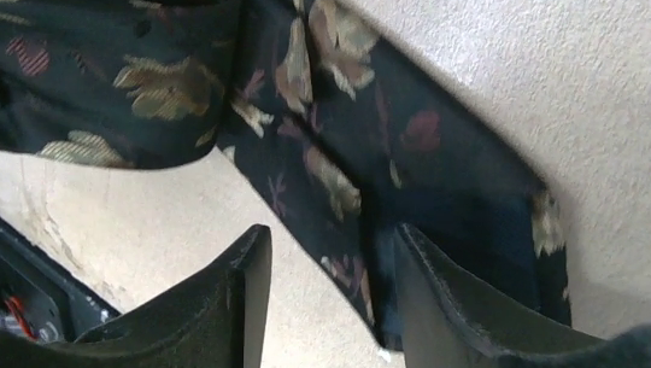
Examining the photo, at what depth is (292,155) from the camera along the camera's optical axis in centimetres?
16.2

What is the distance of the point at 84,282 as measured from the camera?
333mm

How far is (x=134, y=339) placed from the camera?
70 millimetres

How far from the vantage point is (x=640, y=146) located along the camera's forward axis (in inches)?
4.25

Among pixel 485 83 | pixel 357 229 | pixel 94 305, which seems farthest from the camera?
pixel 94 305

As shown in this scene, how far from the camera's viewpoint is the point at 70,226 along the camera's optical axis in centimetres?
30.8

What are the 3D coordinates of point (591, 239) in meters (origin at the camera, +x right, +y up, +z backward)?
(0.063, -0.013, -0.122)

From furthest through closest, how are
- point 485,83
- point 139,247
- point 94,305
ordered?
point 94,305 → point 139,247 → point 485,83

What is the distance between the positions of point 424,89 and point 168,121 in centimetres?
7.1

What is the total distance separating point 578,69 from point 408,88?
0.130 feet

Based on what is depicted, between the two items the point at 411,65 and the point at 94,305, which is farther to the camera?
the point at 94,305

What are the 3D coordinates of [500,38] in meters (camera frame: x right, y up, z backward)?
(0.040, 0.033, -0.117)

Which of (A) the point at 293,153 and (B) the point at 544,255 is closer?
(B) the point at 544,255

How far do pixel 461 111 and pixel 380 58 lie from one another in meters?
0.025

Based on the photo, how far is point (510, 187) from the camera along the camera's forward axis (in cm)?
12.4

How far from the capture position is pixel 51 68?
0.432 ft

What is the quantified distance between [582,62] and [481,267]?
0.056 m

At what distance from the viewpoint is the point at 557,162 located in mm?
120

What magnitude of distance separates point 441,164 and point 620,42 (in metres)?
0.048

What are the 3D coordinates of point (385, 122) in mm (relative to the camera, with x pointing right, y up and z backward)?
(16, 16, -138)

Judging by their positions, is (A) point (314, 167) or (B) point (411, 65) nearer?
(B) point (411, 65)

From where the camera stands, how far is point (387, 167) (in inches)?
5.62

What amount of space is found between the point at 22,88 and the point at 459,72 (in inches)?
4.40
